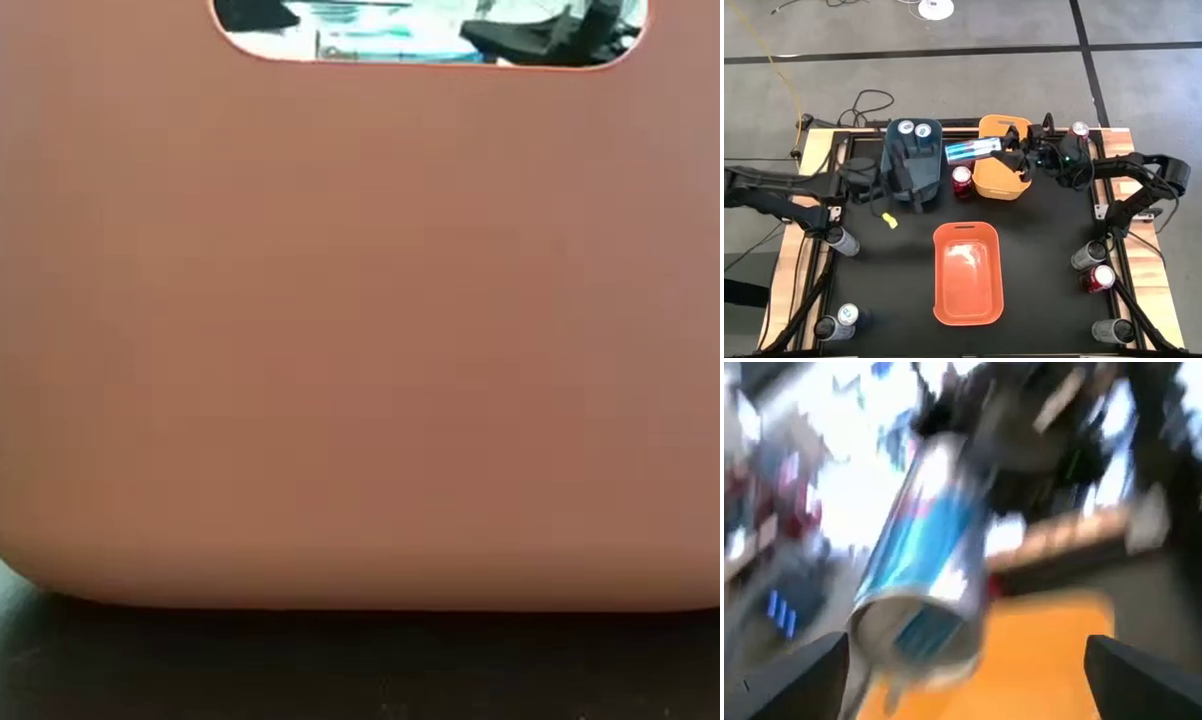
Prompt: I need to know whether the blue can @ <923, 570> is less than 3.1 cm from the hand's fingertips.
1) No
2) Yes
Response: 1

